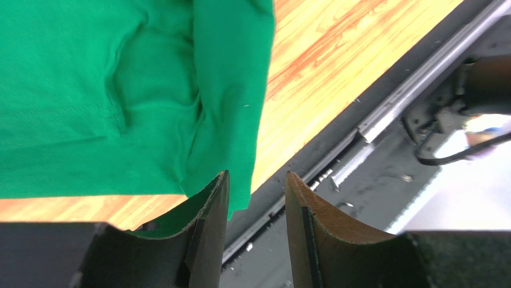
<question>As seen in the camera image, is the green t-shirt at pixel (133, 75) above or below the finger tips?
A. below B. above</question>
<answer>B</answer>
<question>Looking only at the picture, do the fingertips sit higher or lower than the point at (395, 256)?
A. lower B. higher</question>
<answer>B</answer>
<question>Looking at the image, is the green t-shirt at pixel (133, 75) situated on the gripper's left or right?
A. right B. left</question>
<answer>B</answer>
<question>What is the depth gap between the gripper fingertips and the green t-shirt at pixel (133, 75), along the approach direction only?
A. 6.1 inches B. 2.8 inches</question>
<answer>B</answer>
